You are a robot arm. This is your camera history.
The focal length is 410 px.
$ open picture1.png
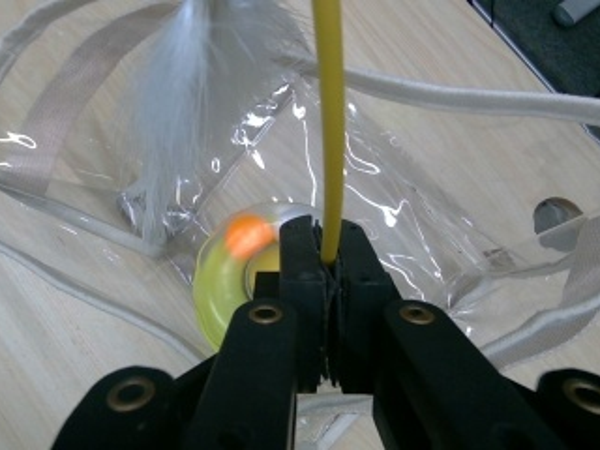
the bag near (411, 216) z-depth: 13 inches
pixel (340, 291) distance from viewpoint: 3 inches
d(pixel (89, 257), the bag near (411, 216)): 10 inches
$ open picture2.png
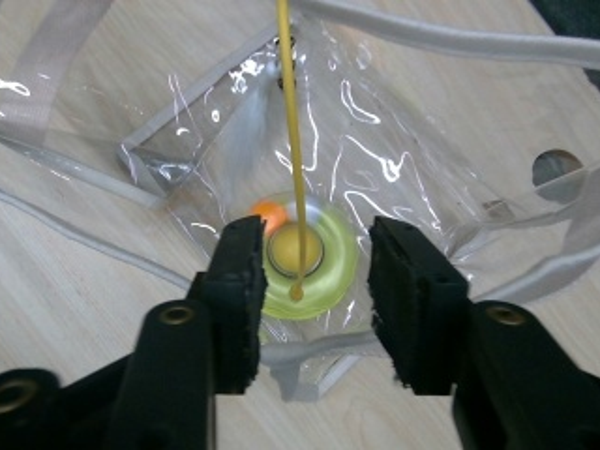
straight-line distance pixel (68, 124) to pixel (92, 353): 7 inches
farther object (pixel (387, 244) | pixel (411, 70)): Pixel (411, 70)
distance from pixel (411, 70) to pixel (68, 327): 14 inches
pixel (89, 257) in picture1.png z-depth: 12 inches
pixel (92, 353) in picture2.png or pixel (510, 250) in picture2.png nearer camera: Pixel (92, 353) in picture2.png
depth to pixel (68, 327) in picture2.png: 12 inches
